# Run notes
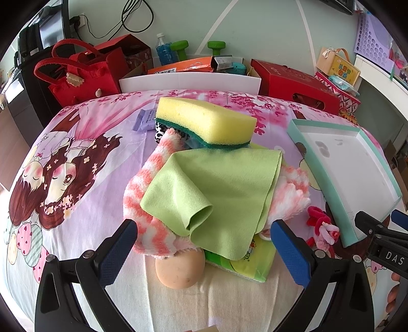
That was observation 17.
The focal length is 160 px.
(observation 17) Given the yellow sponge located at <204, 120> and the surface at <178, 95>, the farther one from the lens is the surface at <178, 95>.
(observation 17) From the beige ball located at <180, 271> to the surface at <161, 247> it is 1.0 in.
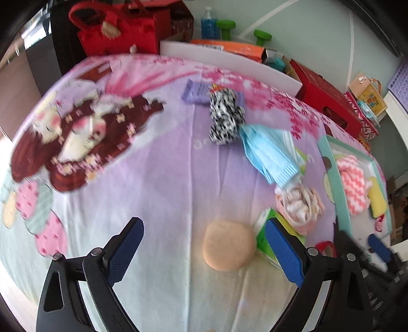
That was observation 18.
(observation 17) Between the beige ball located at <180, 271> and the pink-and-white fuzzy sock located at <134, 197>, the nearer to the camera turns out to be the beige ball.
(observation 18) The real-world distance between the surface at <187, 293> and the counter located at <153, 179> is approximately 4.9 in.
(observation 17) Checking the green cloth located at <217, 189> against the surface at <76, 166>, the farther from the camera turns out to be the surface at <76, 166>.
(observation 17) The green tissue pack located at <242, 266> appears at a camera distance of 4.5 in.
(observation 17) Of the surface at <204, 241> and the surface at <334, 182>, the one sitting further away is the surface at <334, 182>.
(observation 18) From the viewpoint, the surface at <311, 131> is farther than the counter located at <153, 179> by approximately 4.2 in.
